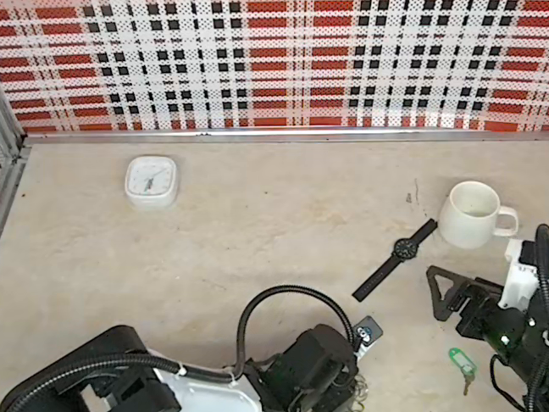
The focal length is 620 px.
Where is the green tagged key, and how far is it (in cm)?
(463, 363), 93.1 cm
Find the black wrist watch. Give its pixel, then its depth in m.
(404, 249), 1.065 m
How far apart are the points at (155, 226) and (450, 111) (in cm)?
63.9
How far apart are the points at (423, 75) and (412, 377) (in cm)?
59.2
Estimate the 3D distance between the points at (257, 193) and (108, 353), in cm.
66.6
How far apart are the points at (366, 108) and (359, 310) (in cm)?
46.3
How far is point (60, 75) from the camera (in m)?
1.185
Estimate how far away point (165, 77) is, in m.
1.198
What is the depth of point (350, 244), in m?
1.086
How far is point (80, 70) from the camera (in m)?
1.175
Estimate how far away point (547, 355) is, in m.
0.659
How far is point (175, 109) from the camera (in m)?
1.275
